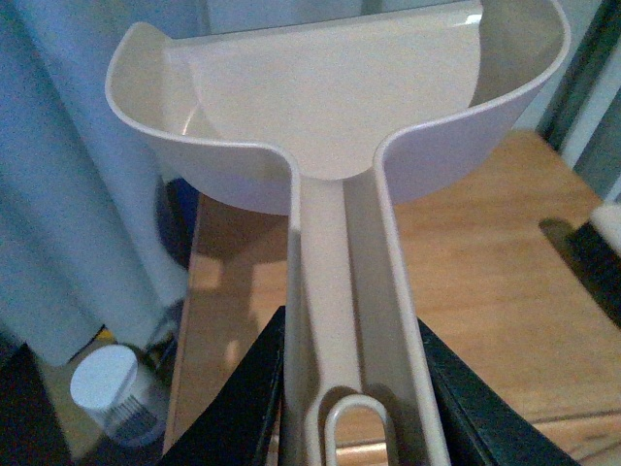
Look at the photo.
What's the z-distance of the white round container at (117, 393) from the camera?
I'd estimate 64.2cm.

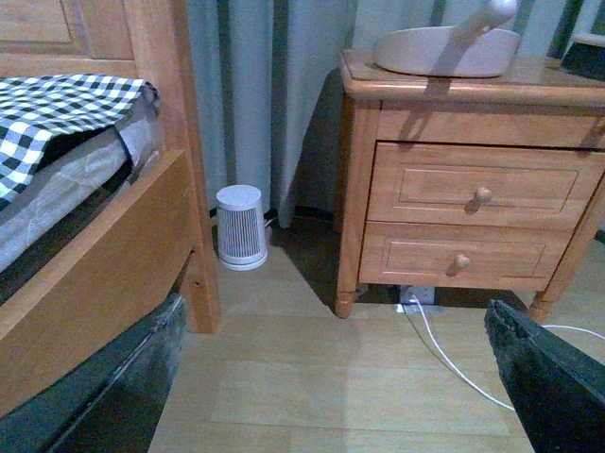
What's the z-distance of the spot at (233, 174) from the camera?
I'd estimate 107.3cm.

